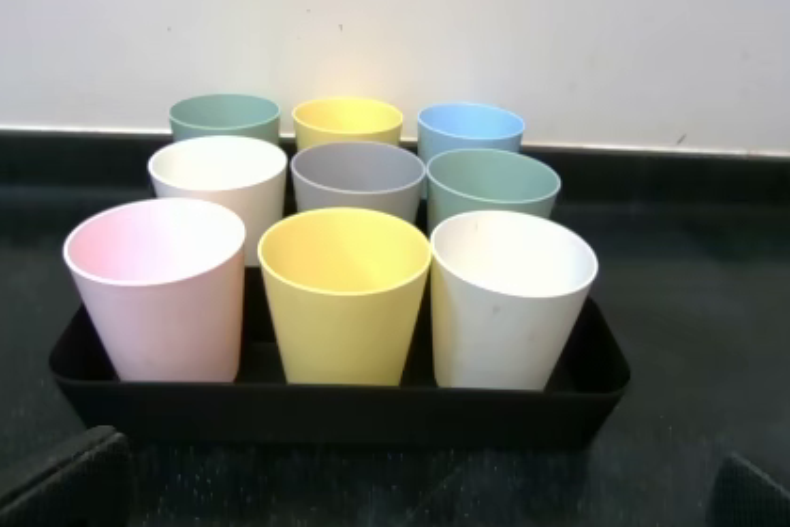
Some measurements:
* **object width the white cup seen at (510,298):** 6.5cm.
* **the pink cup seen at (158,288) width:** 6.9cm.
